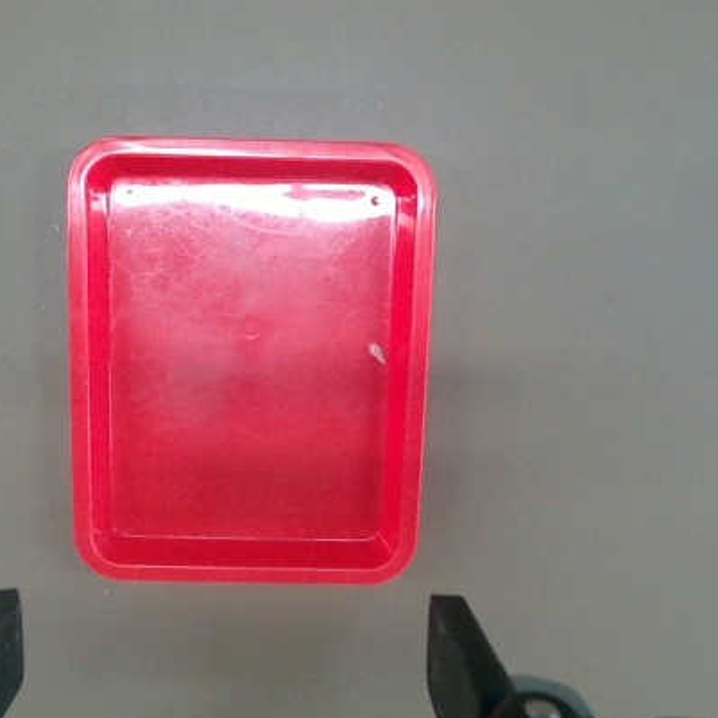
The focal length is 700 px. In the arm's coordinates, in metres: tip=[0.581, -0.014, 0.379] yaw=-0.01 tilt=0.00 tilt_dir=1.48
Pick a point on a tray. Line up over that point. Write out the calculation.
Tray: pixel (251, 359)
Where the gripper would land: (260, 380)
Gap right in the picture ≈ -0.007 m
Gap up in the picture ≈ 0.017 m
Picture right, in the arm's axes = (cos(yaw), sin(yaw)) = (cos(-0.01), sin(-0.01)) = (1.000, -0.010)
Picture up, in the arm's axes = (-sin(yaw), cos(yaw)) = (0.010, 1.000)
Move = gap right × picture right + gap up × picture up = -0.007 × (1.000, -0.010) + 0.017 × (0.010, 1.000) = (-0.007, 0.017) m
Target = tip + move = (0.581, -0.014) + (-0.007, 0.017) = (0.574, 0.003) m
Distance to move = √((-0.007)² + 0.017²) = 0.018 m
Lined up to begin with (within 0.02 m)? 0.018 < 0.02, so yes
